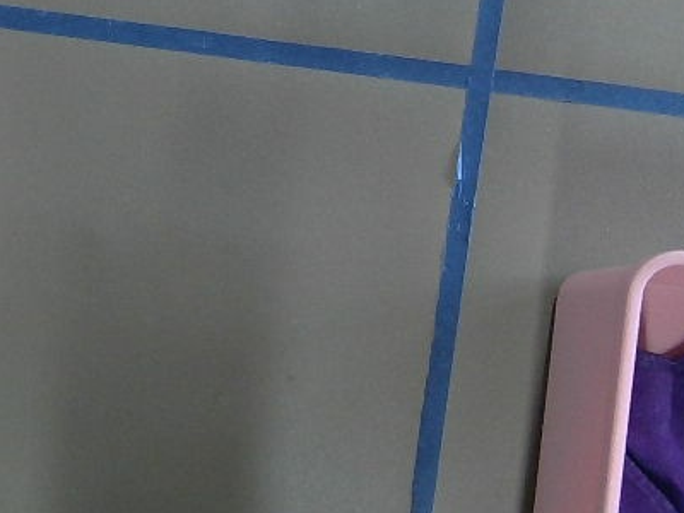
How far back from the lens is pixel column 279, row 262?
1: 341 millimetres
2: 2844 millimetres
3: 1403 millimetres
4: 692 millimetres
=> 1
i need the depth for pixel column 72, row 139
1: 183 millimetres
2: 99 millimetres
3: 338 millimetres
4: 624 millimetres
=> 3
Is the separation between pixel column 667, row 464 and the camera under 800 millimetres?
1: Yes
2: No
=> 1
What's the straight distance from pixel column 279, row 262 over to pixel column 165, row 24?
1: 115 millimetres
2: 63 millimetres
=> 1
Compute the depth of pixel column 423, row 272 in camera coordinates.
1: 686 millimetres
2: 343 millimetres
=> 2
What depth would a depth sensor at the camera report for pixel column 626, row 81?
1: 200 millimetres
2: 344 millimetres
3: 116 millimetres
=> 2
